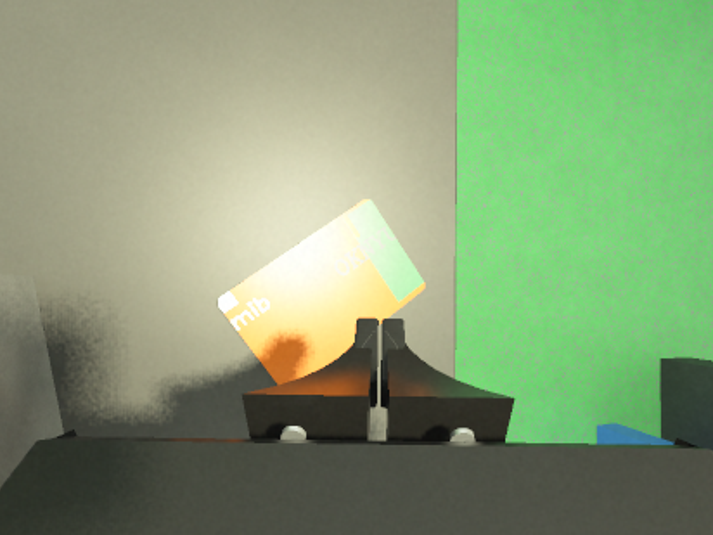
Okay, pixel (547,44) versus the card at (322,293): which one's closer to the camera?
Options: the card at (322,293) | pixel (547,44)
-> the card at (322,293)
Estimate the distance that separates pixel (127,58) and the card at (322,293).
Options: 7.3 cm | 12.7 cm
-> 12.7 cm
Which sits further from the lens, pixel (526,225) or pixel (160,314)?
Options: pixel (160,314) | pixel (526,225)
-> pixel (526,225)
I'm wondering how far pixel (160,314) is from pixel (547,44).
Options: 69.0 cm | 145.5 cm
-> 145.5 cm
